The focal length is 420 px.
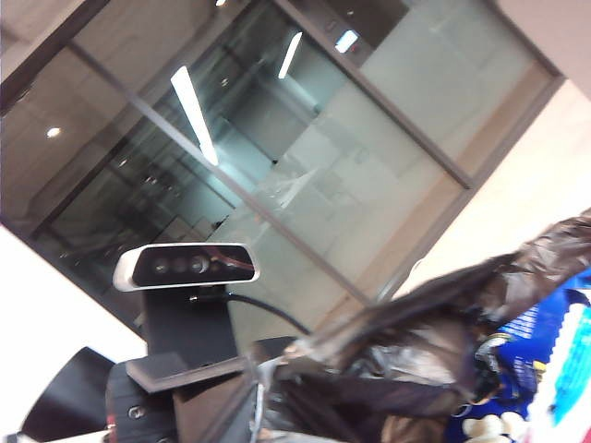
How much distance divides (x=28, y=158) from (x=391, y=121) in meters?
2.334

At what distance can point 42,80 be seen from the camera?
2572 mm

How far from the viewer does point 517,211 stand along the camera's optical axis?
2.267 m

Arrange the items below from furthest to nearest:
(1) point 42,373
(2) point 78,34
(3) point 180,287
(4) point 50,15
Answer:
(2) point 78,34 → (4) point 50,15 → (1) point 42,373 → (3) point 180,287

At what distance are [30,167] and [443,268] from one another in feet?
8.571

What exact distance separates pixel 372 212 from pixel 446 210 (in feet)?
1.666

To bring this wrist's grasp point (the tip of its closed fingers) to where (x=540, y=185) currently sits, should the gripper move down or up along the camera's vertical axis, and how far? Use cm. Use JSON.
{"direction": "up", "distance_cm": 22.7}

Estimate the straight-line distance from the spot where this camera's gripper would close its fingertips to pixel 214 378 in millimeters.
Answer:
64

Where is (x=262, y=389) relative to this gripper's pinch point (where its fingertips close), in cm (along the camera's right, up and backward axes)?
(0.1, 0.1, 0.6)

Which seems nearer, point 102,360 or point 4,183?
point 102,360

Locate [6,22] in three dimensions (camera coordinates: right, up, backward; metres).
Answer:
(-1.463, 0.981, -2.068)

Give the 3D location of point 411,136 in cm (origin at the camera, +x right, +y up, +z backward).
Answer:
(74.6, 56.9, -284.2)

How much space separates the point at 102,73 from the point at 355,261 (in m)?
2.009

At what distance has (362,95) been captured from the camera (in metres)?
2.803

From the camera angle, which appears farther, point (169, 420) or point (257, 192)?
point (257, 192)

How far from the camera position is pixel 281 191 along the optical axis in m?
2.736

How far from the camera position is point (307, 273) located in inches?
108.78

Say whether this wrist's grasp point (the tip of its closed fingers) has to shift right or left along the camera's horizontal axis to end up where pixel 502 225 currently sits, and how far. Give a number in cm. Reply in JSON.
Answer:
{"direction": "right", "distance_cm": 110.4}

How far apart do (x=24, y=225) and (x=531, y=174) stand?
3150 millimetres

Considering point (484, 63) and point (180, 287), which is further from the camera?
point (484, 63)

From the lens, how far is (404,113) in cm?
282.6

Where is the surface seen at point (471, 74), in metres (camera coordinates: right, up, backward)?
(1.171, 1.003, -2.900)

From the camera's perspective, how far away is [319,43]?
109.54 inches

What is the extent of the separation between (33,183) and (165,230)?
857 mm

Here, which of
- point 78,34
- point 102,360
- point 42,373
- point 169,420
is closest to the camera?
point 169,420

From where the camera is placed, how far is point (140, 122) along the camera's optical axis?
9.294ft

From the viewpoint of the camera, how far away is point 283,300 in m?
2.740
